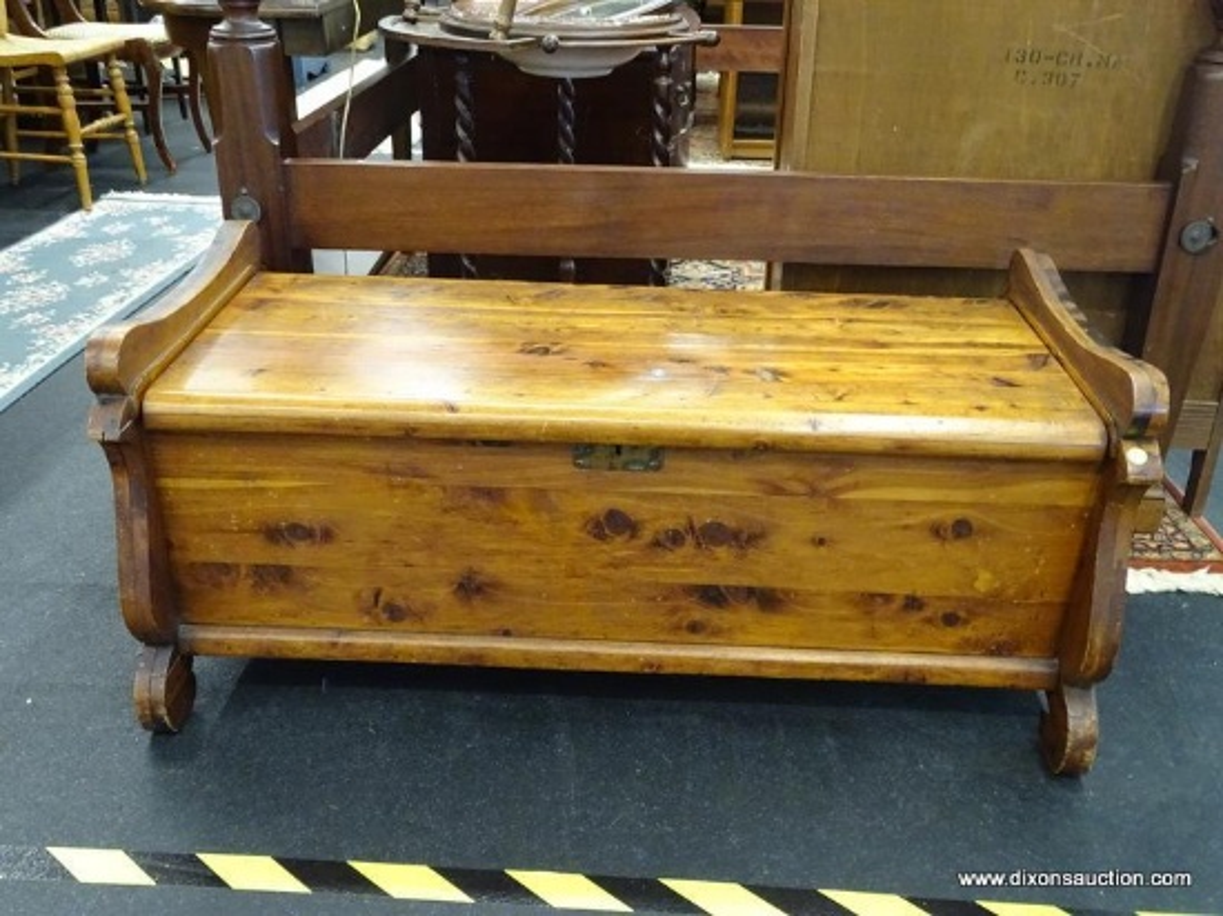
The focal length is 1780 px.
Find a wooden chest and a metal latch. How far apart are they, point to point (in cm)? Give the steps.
Wooden chest: pixel (623, 476), depth: about 211.2 cm
Metal latch: pixel (617, 456), depth: about 209.8 cm
Difference across the image: about 2.5 cm
Depth difference = 211.2 - 209.8 = 1.4 cm
Total distance = sqrt(difference across the image^2 + depth difference^2) = sqrt(2.5^2 + 1.4^2) = 2.9 cm
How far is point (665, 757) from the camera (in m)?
2.232
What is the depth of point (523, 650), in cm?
221.2
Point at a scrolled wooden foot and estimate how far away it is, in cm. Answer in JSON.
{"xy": [1070, 730], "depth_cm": 216.6}
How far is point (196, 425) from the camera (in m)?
2.089
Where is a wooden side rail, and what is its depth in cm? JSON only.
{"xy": [717, 214], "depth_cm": 248.3}
